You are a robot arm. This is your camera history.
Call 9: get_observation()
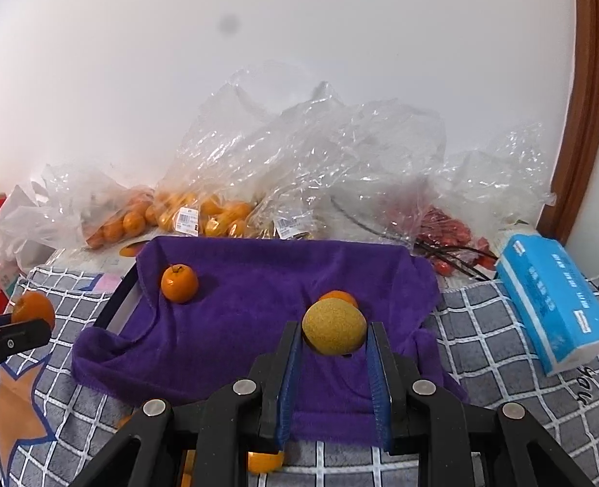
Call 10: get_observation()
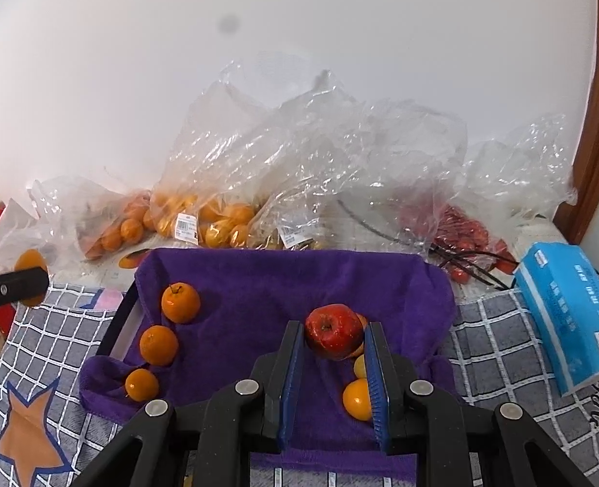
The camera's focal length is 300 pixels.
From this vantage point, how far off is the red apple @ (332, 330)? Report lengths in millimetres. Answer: The depth is 109 mm.
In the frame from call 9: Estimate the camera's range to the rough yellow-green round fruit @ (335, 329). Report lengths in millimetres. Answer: Depth: 111 mm.
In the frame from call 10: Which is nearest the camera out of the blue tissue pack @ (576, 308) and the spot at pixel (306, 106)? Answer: The blue tissue pack @ (576, 308).
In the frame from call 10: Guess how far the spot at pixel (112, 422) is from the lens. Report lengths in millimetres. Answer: Roughly 215 mm.
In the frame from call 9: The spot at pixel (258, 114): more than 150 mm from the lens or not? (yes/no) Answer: yes
